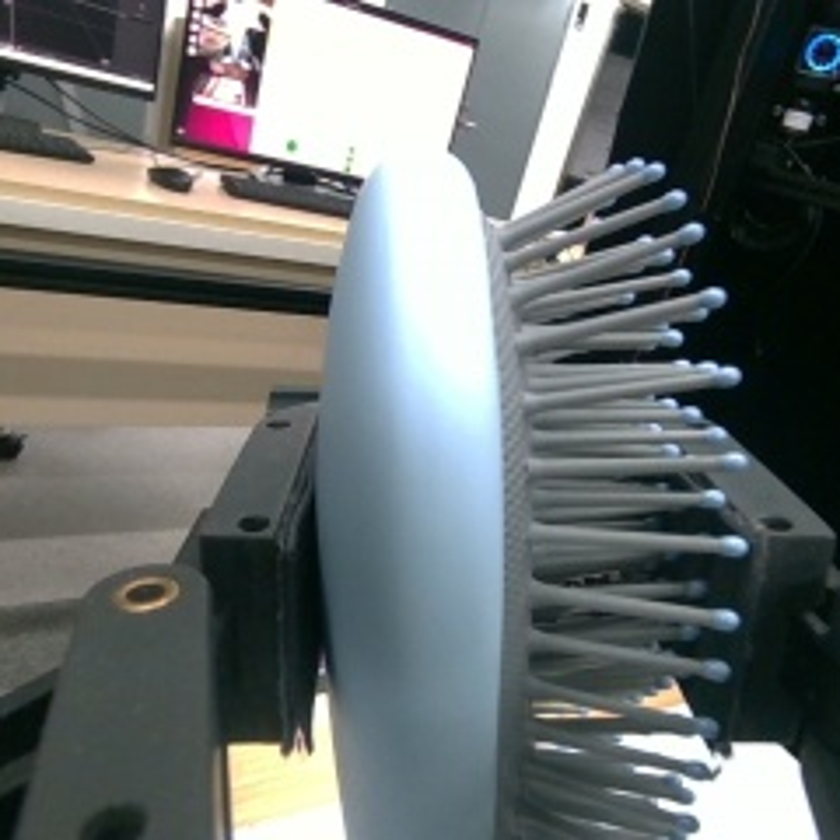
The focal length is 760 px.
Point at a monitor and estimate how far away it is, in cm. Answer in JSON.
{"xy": [323, 82], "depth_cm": 156.9}
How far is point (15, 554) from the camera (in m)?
1.49
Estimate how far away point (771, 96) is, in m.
1.23
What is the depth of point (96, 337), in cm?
129.6
